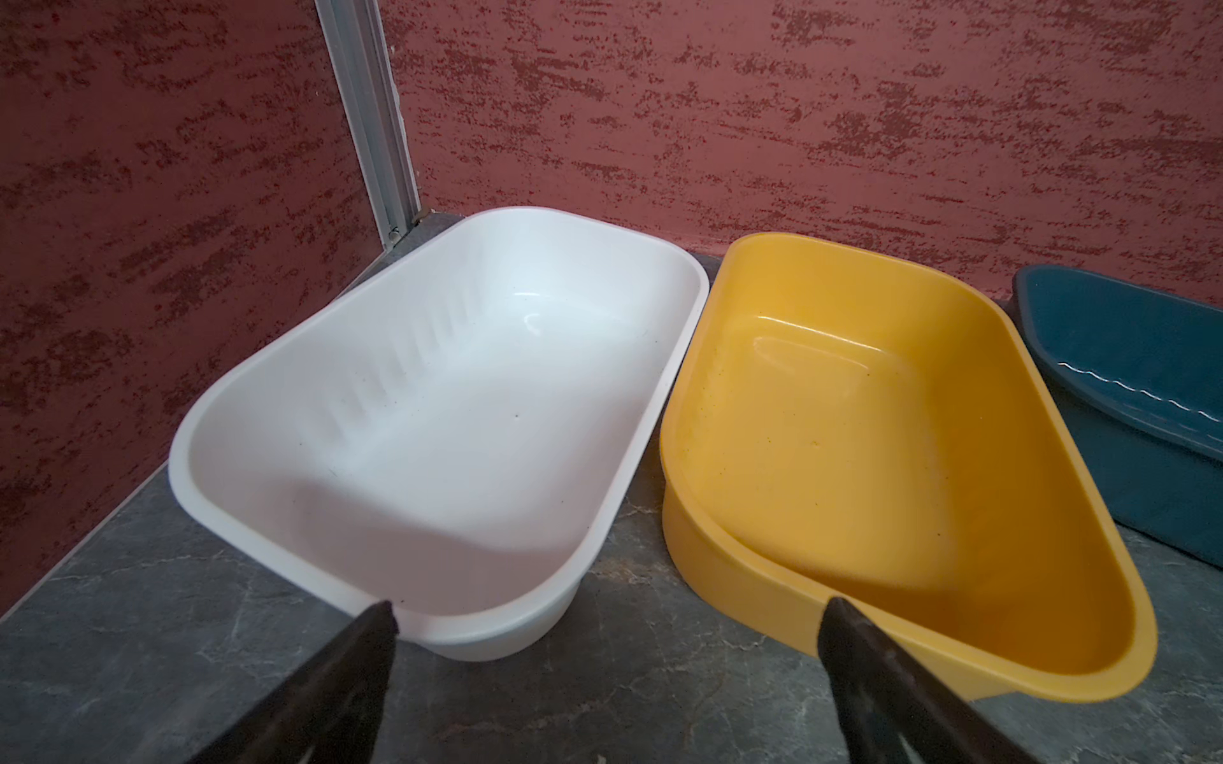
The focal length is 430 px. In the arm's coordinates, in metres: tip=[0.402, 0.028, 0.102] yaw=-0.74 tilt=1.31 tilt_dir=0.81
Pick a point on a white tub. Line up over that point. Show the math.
White tub: pixel (409, 454)
Where the gripper would land: (585, 734)
Gap right in the picture ≈ -0.096 m
Gap up in the picture ≈ 0.109 m
Picture right, in the arm's axes = (cos(yaw), sin(yaw)) = (cos(-0.74), sin(-0.74)) = (0.738, -0.674)
Picture up, in the arm's axes = (-sin(yaw), cos(yaw)) = (0.674, 0.738)
Move = gap right × picture right + gap up × picture up = -0.096 × (0.738, -0.674) + 0.109 × (0.674, 0.738) = (0.003, 0.145) m
New position = tip + move = (0.402, 0.028) + (0.003, 0.145) = (0.405, 0.173) m
Length of the move = √(0.003² + 0.145²) = 0.145 m
Lined up before moving (within 0.02 m)? 0.145 ≥ 0.02, so no
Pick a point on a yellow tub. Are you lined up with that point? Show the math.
Yellow tub: pixel (872, 463)
Where the gripper would land: (585, 734)
Gap right in the picture ≈ 0.161 m
Gap up in the picture ≈ 0.114 m
Picture right, in the arm's axes = (cos(yaw), sin(yaw)) = (cos(-0.74), sin(-0.74)) = (0.738, -0.674)
Picture up, in the arm's axes = (-sin(yaw), cos(yaw)) = (0.674, 0.738)
Move = gap right × picture right + gap up × picture up = 0.161 × (0.738, -0.674) + 0.114 × (0.674, 0.738) = (0.196, -0.024) m
New position = tip + move = (0.402, 0.028) + (0.196, -0.024) = (0.598, 0.004) m
Length of the move = √(0.196² + (-0.024)²) = 0.197 m
Lined up (within 0.02 m)? 0.197 ≥ 0.02, so no
